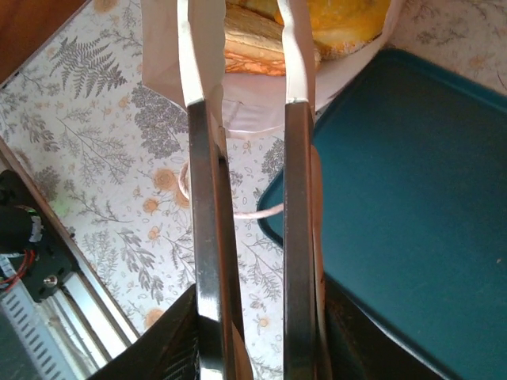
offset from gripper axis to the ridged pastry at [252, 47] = Left 0.5 centimeters, up 6.4 centimeters.
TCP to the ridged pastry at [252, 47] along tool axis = 22.6 centimeters.
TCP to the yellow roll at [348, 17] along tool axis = 26.0 centimeters.
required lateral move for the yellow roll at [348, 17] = Right.
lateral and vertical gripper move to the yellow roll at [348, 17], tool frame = Right 8.6 centimeters, up 8.9 centimeters.
